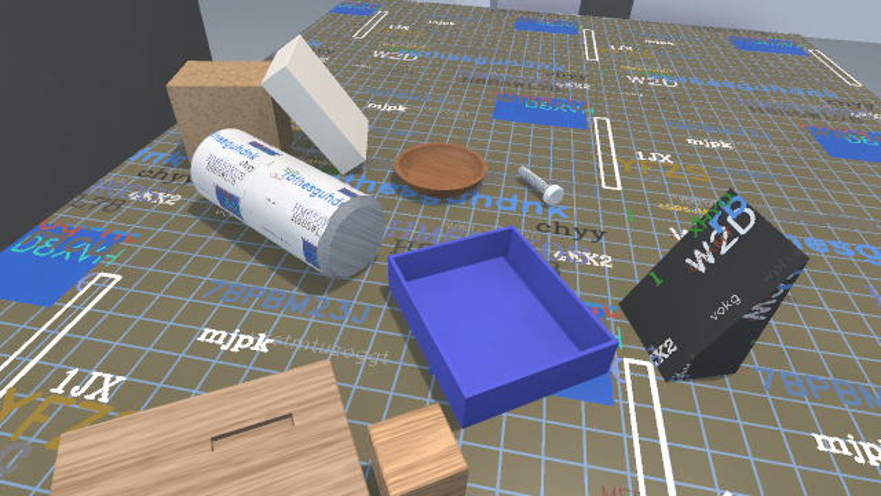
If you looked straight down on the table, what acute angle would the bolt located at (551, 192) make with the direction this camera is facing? 31 degrees.
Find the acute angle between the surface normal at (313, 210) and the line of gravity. 35 degrees.
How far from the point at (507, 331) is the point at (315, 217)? 0.122 m.
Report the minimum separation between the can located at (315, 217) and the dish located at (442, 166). 0.057 m.
